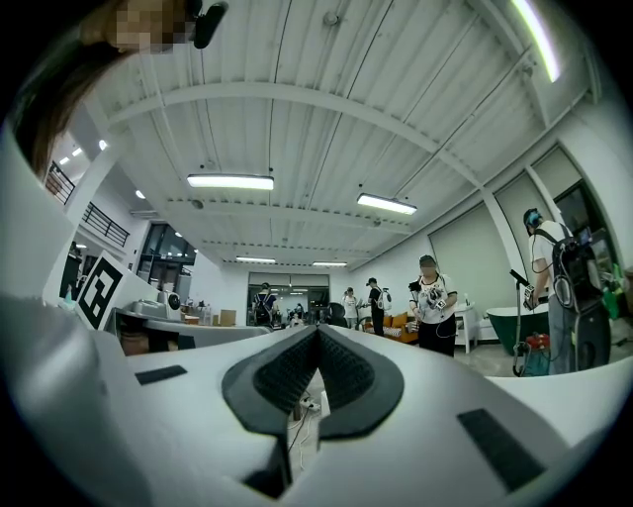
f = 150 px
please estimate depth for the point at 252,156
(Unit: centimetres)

172.7cm

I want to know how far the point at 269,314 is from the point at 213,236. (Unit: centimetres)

280.0cm

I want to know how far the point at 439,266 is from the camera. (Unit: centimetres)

294.0cm

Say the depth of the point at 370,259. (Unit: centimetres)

546.4cm

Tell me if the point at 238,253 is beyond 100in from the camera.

Yes

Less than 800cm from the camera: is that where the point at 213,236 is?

Yes

